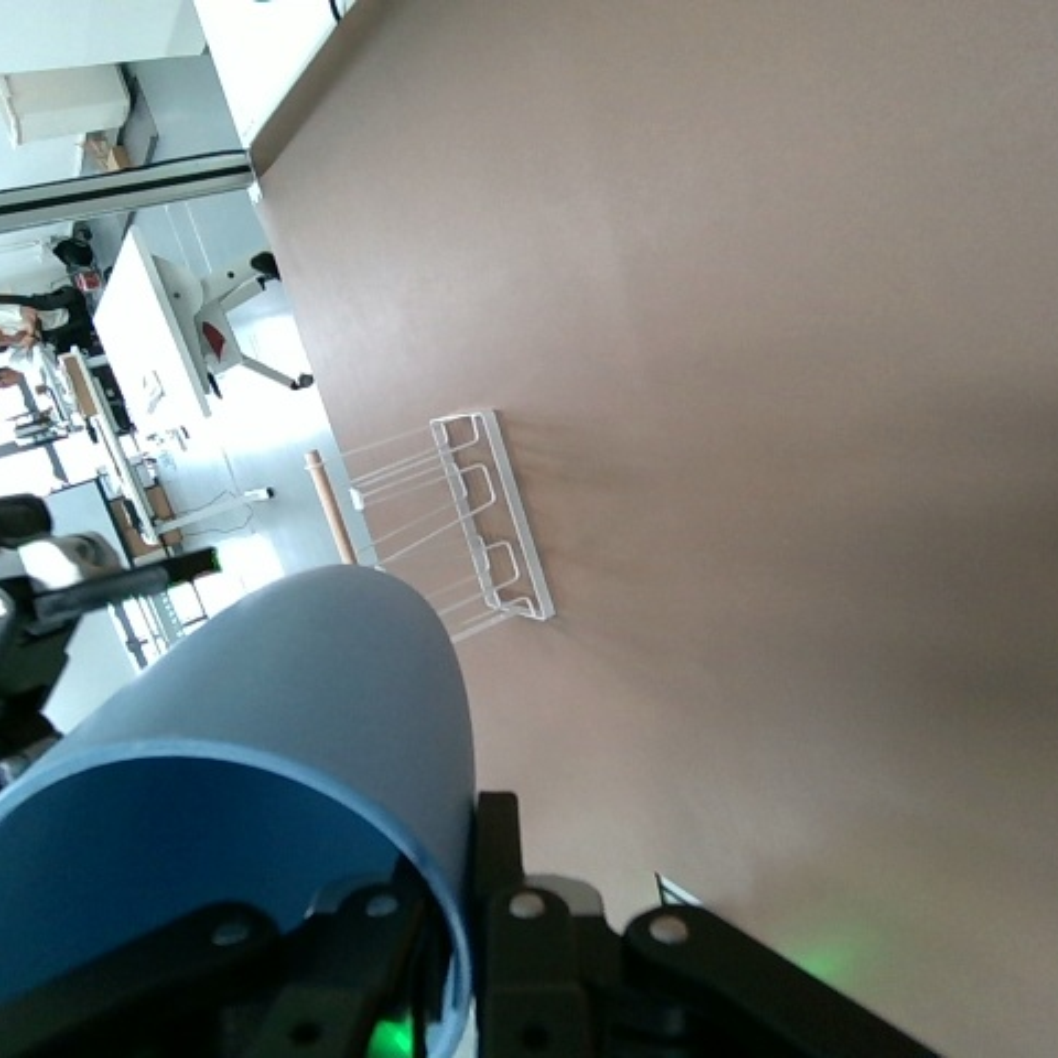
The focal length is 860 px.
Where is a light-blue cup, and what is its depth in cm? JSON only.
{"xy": [289, 754], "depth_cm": 11.8}
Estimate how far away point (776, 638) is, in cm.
62.4
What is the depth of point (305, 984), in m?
0.097
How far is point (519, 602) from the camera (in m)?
0.968
